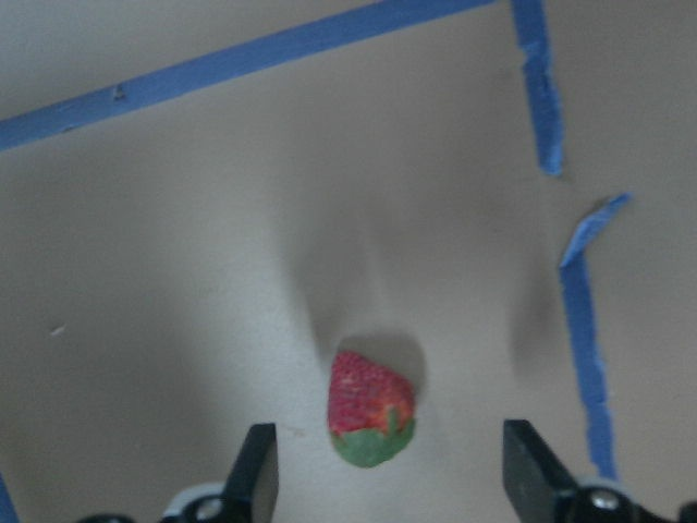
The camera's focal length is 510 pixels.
The camera sees point <27, 203> at a depth of 7.2 in.
Comparing point <508, 110> with point <539, 442>, the nearer to the camera is point <539, 442>.
The depth of point <276, 191> is 7.0 in.
The depth of point <440, 78> is 6.6 in.
The picture puts point <642, 27> at a depth of 6.4 in.
Point <536, 313> is at a depth of 7.1 in.
